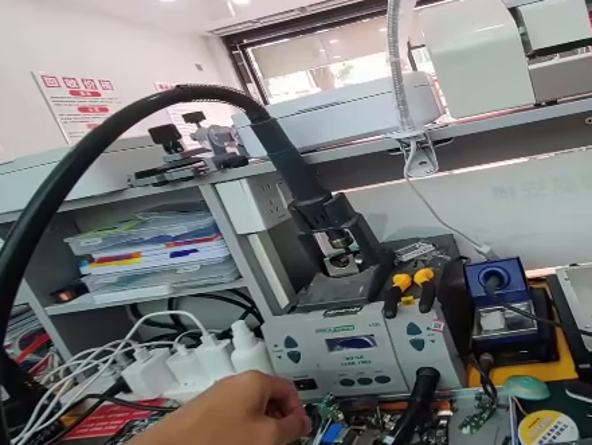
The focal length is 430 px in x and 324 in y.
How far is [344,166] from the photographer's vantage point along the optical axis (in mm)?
662

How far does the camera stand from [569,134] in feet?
1.64

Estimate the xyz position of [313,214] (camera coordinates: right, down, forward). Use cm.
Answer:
(2.0, -1.2, 48.6)

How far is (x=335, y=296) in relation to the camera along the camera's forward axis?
48.1 centimetres

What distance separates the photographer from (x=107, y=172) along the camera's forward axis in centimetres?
59.1

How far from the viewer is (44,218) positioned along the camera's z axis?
14.17 inches

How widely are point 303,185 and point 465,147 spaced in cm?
26.1

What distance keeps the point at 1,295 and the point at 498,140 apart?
1.756 feet

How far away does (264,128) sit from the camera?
0.44m

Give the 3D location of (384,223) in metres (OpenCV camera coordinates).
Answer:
(0.137, 0.005, 0.681)

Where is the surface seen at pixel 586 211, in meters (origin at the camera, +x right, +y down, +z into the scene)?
(0.414, -0.013, 0.544)

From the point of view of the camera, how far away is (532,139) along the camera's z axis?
1.736 ft

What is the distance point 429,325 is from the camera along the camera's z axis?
42.5cm

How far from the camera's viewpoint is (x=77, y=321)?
0.79 meters
